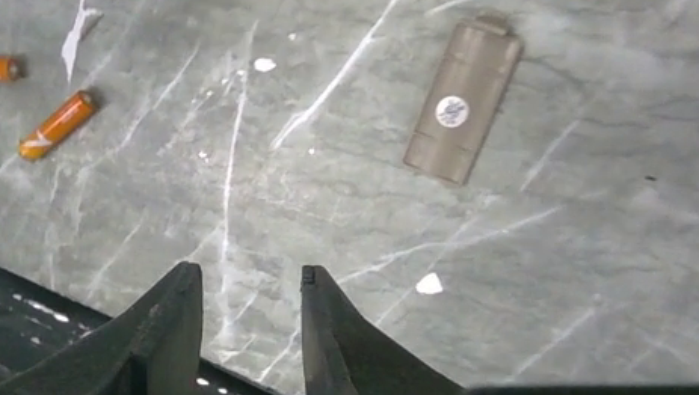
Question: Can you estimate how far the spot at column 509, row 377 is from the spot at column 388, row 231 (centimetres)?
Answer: 7.3 centimetres

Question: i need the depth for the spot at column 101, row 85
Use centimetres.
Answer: 26.8 centimetres

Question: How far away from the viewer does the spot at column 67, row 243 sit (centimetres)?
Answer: 29.2 centimetres

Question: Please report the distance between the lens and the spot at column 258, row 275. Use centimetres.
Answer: 27.4 centimetres

